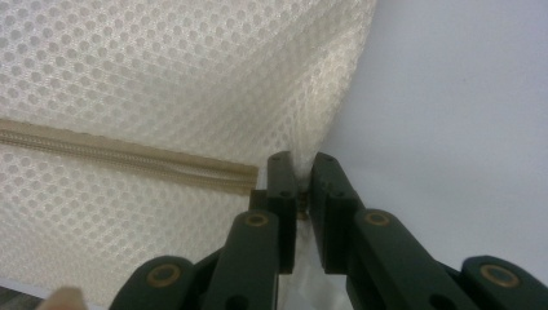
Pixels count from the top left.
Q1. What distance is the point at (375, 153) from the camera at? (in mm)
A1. 135 mm

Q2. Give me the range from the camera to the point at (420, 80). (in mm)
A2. 125 mm

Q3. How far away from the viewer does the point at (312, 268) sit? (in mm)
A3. 136 mm

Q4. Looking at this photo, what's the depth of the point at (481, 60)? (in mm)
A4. 120 mm

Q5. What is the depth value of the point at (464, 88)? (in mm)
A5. 124 mm

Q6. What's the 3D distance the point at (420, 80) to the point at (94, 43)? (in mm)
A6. 147 mm

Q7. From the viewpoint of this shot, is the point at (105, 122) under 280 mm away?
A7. Yes

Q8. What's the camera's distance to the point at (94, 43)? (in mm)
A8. 125 mm

